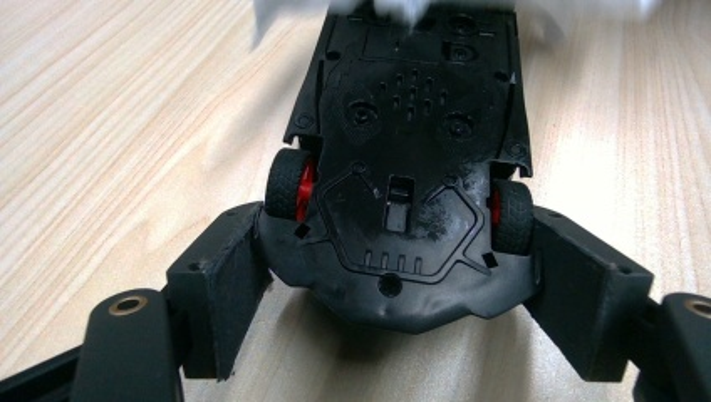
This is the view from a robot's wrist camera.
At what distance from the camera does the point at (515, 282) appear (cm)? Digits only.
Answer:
7.4
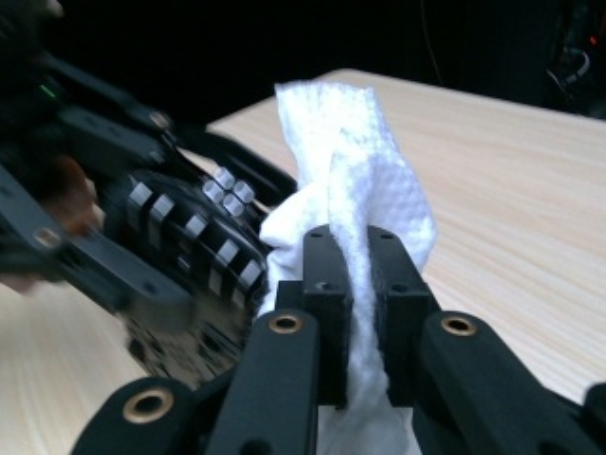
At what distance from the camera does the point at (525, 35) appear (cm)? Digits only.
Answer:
134.2
